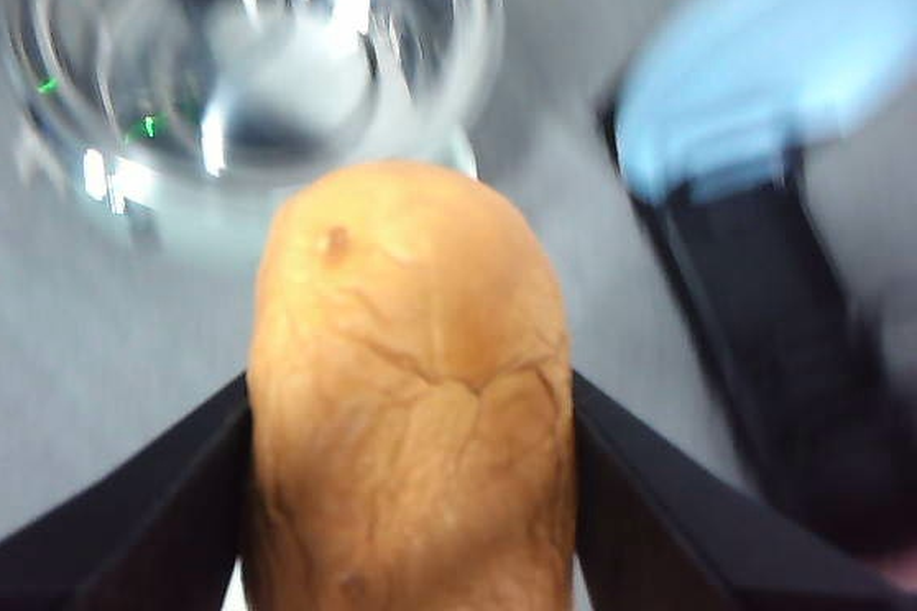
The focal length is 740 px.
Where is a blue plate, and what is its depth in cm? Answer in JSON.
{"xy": [761, 69], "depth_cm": 46.8}
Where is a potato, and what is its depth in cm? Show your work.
Pixel: (411, 390)
Edge pixels: (248, 385), (571, 385)
Size in pixels = 571 - 248 = 323 px
Actual size: about 4.6 cm
Depth = focal length * actual size / size in pixels = 740 * 4.6 / 323 = 10.5 cm
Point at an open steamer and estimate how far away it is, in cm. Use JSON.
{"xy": [262, 38], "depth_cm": 46.6}
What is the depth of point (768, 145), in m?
0.499
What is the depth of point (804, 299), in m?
0.479
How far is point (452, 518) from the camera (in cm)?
9.4
